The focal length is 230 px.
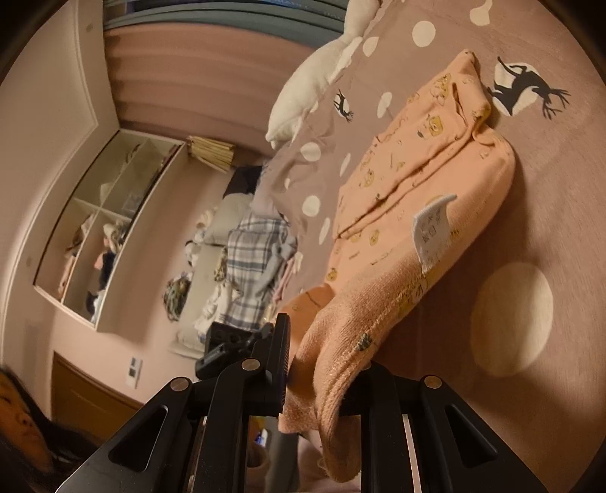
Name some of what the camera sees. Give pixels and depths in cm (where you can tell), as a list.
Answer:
- dotted bedspread [549, 209]
- folded-in sleeves [417, 159]: 23.9 cm

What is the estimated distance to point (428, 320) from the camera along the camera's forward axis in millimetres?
165

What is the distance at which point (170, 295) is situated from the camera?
136.6cm

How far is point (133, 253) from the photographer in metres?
1.39

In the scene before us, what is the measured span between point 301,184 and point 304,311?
682 millimetres

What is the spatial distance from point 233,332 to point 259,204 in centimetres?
97.5

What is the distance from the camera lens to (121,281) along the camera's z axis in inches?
50.80

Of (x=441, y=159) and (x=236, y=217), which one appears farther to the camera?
(x=236, y=217)

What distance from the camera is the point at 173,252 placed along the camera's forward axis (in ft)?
5.20

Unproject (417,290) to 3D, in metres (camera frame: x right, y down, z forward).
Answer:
(0.050, 0.013, 0.093)

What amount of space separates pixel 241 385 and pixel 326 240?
1.626ft

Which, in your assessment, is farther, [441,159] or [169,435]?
[441,159]

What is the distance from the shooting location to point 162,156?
1628 mm

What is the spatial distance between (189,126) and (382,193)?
1.94 meters

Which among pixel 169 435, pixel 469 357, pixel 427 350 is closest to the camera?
pixel 169 435

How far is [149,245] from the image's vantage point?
5.048 feet

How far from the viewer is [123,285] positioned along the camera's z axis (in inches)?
52.18

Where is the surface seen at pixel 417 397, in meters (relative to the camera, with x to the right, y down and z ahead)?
(0.038, 0.046, 0.061)
